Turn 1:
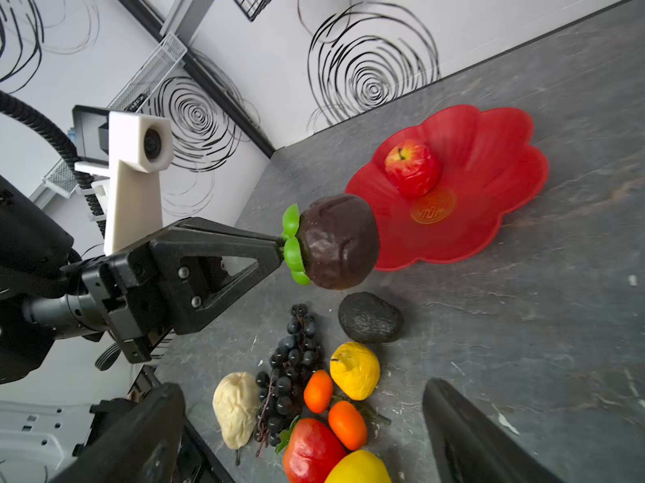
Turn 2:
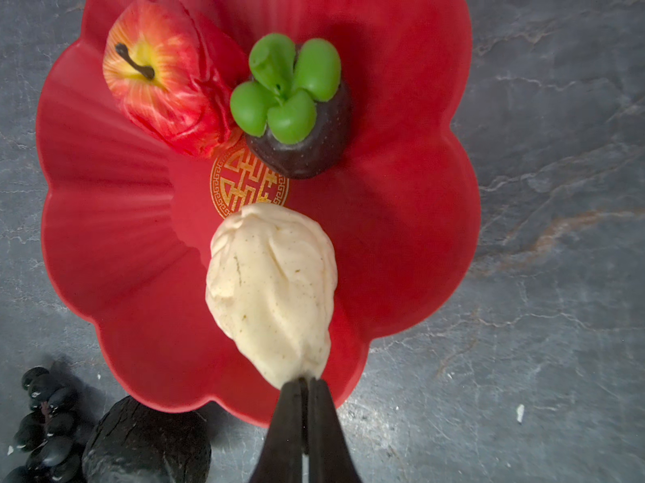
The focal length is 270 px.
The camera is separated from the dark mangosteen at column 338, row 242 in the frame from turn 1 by 15.6 centimeters.
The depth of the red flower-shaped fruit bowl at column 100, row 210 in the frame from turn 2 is 17.5 centimeters.
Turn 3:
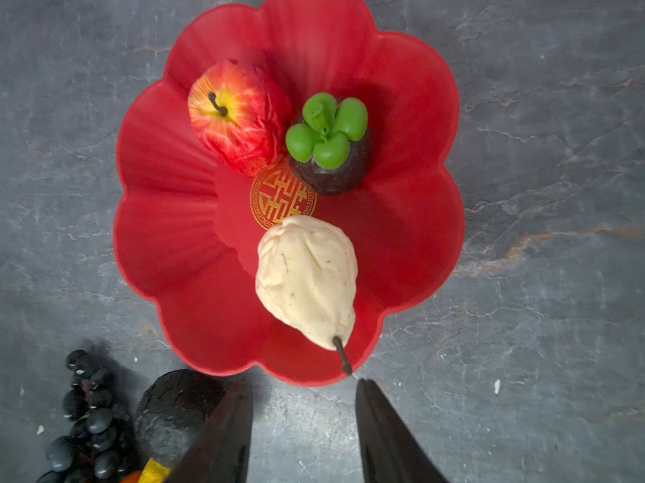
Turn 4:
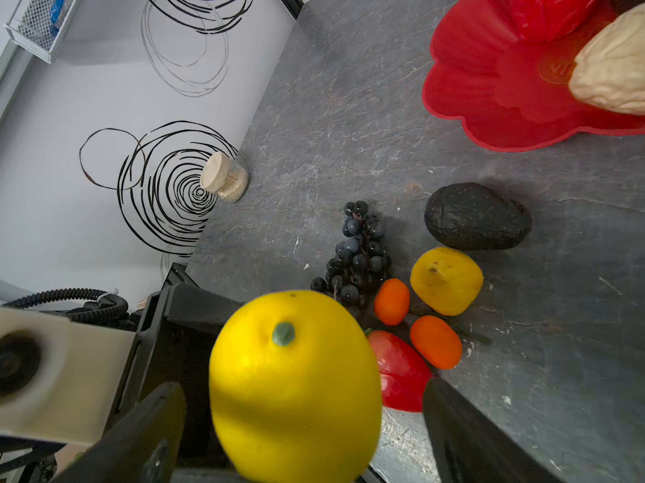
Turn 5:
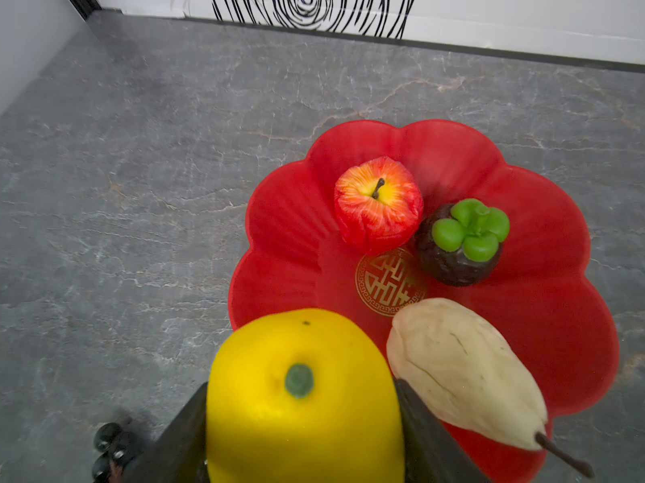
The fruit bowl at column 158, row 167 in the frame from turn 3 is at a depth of 21.7 centimeters.
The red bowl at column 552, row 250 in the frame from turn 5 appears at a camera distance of 20.5 centimeters.
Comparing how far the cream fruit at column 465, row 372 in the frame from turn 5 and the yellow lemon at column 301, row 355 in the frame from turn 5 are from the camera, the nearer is the yellow lemon.
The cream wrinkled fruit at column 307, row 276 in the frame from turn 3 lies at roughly 14.6 centimeters from the camera.
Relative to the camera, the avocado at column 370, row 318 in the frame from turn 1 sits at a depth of 30.7 centimeters.
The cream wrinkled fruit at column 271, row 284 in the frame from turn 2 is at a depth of 10.4 centimeters.
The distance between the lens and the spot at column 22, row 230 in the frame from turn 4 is 47.4 centimeters.
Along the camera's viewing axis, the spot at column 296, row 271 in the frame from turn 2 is 10.8 centimeters out.
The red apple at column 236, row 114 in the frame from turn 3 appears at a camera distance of 16.7 centimeters.
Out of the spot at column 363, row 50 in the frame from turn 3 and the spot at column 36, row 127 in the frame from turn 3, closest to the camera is the spot at column 363, row 50 in the frame from turn 3.
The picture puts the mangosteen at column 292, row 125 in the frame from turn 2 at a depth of 11.4 centimeters.
